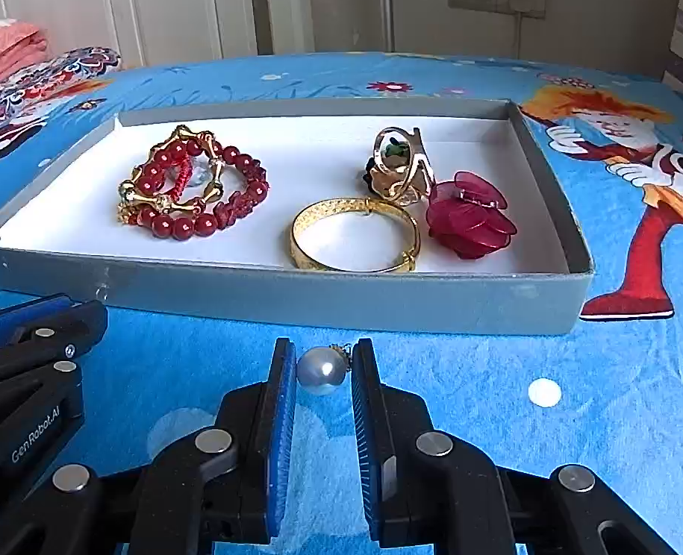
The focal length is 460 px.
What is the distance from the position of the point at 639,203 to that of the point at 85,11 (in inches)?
48.89

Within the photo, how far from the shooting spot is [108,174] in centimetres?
28.3

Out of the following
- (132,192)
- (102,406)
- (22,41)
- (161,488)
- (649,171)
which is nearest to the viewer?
(161,488)

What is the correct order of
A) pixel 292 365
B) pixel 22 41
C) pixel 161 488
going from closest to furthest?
pixel 161 488 → pixel 292 365 → pixel 22 41

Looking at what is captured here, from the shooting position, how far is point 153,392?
0.16 m

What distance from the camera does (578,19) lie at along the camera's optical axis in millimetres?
624

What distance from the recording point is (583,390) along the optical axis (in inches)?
5.80

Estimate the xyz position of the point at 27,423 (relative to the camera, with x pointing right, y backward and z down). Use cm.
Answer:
(-7.1, -8.4, 3.5)

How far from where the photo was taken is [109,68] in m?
0.74

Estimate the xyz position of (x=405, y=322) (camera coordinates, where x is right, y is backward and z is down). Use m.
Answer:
(0.024, -0.170, 0.017)

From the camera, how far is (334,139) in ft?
0.96

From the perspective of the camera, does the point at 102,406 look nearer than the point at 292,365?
No

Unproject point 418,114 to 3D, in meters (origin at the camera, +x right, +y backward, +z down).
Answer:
(0.051, -0.284, -0.105)

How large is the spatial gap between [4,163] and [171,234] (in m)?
0.28

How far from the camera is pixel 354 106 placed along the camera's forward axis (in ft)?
0.94

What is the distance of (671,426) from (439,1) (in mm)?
787

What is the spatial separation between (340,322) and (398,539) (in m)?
0.11

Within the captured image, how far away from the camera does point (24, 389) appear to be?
0.319 ft

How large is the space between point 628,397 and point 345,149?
21.5cm

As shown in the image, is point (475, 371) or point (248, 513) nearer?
point (248, 513)

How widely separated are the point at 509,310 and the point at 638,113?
1.085ft

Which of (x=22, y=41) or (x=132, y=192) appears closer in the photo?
(x=132, y=192)

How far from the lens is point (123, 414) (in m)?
0.15
